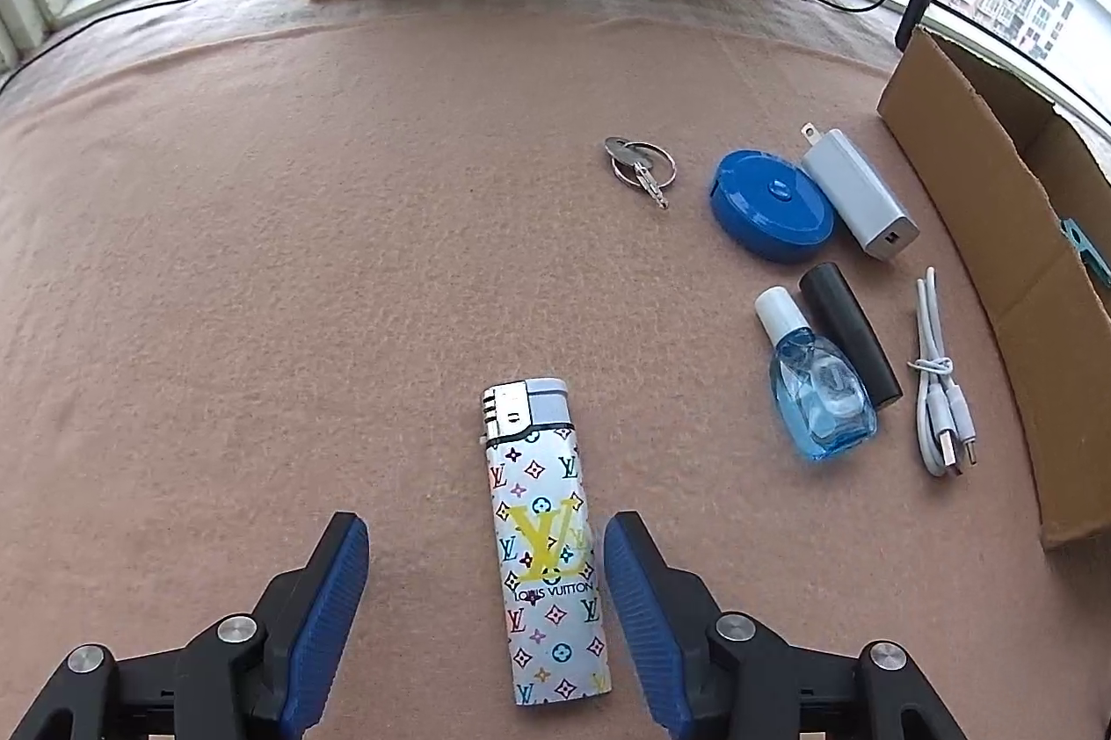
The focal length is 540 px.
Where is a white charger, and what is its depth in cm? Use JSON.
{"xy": [837, 166], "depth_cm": 16.0}
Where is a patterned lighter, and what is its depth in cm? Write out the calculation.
Pixel: (533, 460)
Endpoints: (497, 546), (591, 534)
Size in the image = √((591 - 497)² + (546 - 534)²) = 95 px
True size ≈ 2.2 cm
Distance = focal length · true size / size in the image = 540 · 2.2 / 95 = 12.5 cm
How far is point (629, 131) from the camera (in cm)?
19.6
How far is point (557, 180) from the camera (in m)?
0.182
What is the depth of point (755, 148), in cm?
19.5
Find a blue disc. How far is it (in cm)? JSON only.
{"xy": [768, 206], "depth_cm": 16.3}
